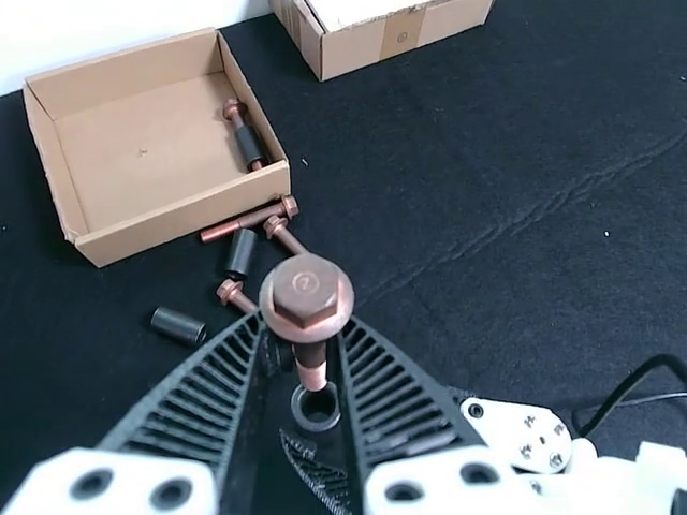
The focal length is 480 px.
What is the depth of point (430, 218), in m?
0.380
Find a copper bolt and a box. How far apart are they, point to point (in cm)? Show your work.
Copper bolt: at (305, 296), depth: about 10.7 cm
Box: at (184, 220), depth: about 34.4 cm
Gap across the image: about 11.1 cm
Depth gap = 34.4 - 10.7 = 23.7 cm
Distance = sqrt(gap across the image^2 + depth gap^2) = sqrt(11.1^2 + 23.7^2) = 26.2 cm
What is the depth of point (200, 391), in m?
0.098
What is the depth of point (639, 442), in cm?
31.6
